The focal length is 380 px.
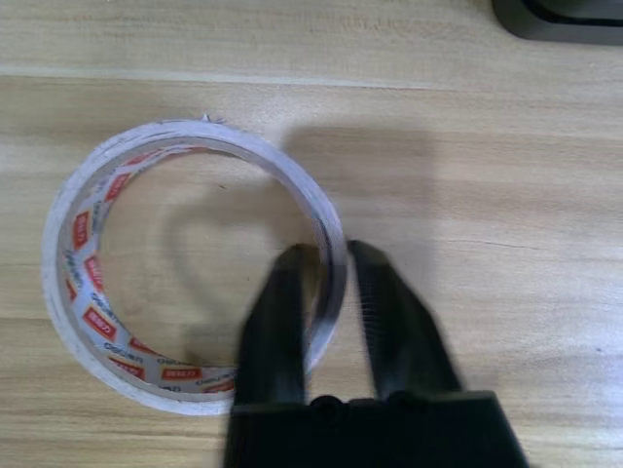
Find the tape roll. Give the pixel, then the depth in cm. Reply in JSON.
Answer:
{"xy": [68, 303], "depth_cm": 12.7}

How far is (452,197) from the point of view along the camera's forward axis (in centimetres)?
15.1

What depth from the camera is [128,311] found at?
0.15 metres

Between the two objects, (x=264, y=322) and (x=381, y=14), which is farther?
(x=381, y=14)

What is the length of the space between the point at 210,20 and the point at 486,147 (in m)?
0.11

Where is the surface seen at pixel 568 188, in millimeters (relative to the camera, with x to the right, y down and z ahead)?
(106, -18, 154)

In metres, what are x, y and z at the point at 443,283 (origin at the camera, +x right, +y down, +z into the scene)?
(0.055, 0.020, 0.155)

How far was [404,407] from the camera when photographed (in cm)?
6.5

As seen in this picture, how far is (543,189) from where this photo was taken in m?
0.15

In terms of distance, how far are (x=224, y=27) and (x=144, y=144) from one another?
52 mm

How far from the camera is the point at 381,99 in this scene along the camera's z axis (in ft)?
0.48

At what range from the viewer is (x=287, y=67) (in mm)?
141

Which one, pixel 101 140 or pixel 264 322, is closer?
pixel 264 322

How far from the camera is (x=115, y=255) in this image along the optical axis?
0.500ft

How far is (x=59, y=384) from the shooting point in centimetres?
15.4

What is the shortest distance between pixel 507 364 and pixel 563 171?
3.25 inches

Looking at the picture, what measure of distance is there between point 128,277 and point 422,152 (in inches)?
5.00
